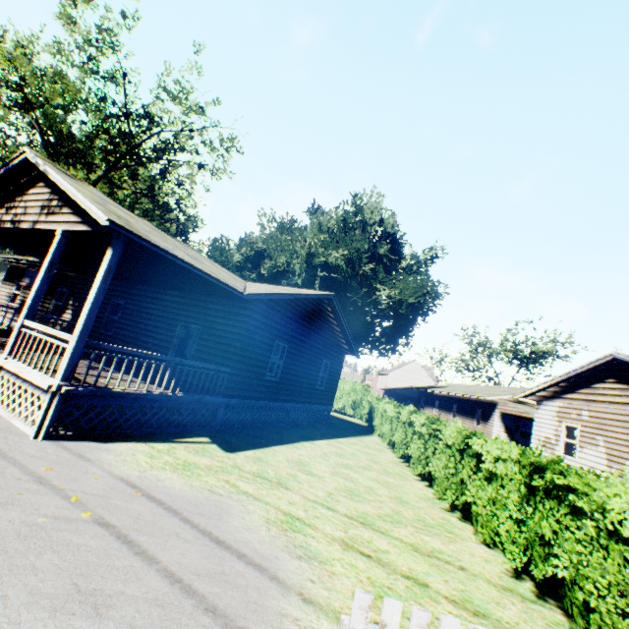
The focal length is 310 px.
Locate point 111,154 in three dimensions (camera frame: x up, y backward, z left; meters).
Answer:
(12.75, -25.11, 16.20)

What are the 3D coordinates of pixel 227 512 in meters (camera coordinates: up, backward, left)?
(-3.38, -5.37, 1.48)

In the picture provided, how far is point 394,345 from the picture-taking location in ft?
135

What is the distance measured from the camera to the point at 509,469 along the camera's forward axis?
686 cm

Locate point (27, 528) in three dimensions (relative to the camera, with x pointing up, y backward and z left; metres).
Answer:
(-2.54, -3.74, 3.42)

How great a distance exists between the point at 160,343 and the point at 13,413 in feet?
18.3

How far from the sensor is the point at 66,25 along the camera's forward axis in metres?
19.2

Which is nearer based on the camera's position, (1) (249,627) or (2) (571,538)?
(1) (249,627)

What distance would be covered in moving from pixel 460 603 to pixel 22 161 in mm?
14724

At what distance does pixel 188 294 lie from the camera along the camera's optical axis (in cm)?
1278

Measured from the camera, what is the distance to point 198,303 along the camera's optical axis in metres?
12.4

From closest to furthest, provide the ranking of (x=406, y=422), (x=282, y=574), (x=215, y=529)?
(x=282, y=574), (x=215, y=529), (x=406, y=422)

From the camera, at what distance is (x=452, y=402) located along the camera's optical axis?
3384cm

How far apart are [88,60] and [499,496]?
31630 millimetres

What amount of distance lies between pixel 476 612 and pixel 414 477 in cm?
742

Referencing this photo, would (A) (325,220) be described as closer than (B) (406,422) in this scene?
No

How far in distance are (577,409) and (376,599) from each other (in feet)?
51.8

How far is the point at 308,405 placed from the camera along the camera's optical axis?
16.1 m

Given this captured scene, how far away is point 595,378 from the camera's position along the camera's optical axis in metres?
14.3

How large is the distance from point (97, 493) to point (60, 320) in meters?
15.1

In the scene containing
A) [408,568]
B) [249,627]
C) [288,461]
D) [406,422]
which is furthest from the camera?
[406,422]

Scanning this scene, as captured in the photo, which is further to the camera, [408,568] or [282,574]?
[408,568]

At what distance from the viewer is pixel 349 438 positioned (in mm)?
15969
